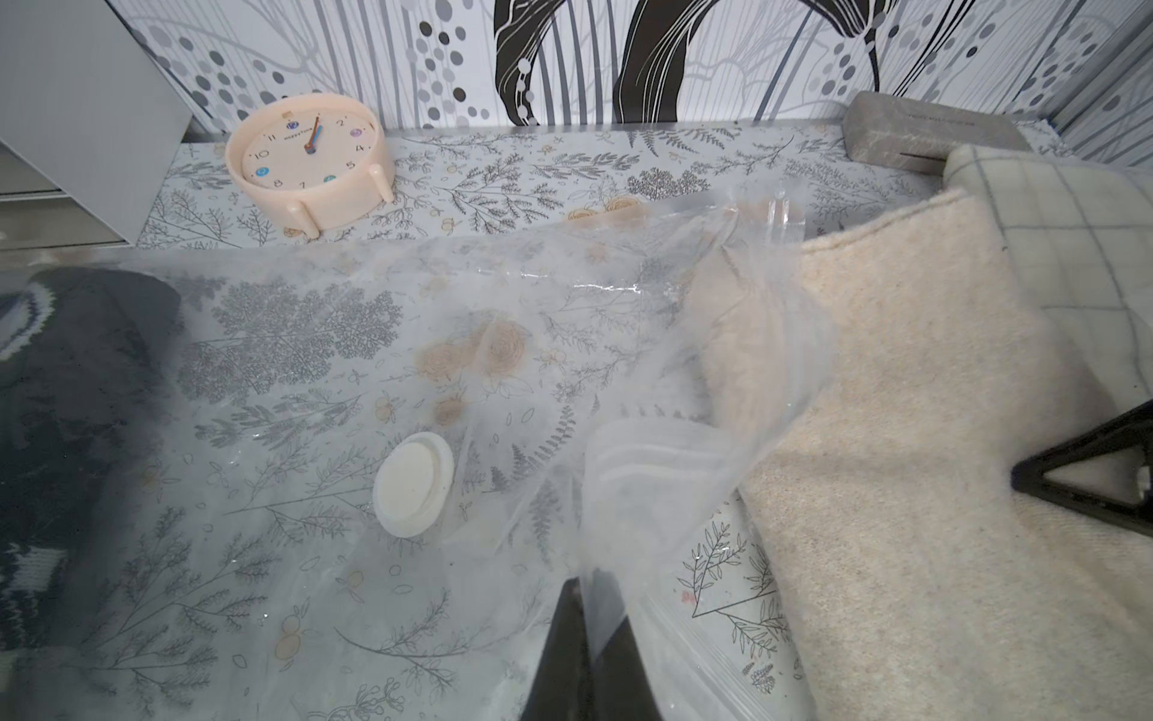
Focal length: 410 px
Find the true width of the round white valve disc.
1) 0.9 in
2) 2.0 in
2)
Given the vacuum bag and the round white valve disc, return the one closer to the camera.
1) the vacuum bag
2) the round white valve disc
2)
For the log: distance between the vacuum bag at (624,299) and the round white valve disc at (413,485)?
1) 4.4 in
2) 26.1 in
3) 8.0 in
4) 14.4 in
3)
